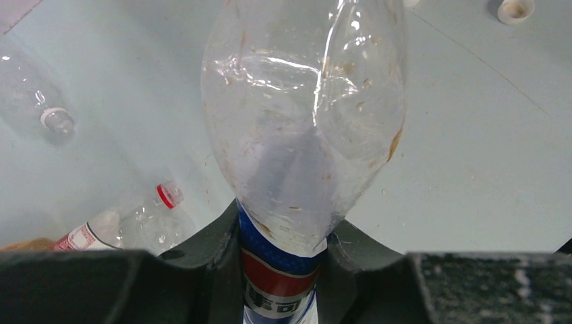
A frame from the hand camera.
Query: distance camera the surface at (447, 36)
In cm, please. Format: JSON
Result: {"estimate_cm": 32.4}
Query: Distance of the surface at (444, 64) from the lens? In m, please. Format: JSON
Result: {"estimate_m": 0.319}
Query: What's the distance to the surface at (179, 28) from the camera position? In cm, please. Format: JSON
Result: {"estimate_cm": 39.3}
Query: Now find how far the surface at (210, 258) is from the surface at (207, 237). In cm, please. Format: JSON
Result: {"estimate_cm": 2.1}
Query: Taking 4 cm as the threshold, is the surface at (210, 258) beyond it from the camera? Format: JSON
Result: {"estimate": true}
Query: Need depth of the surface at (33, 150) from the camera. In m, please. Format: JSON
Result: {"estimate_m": 0.399}
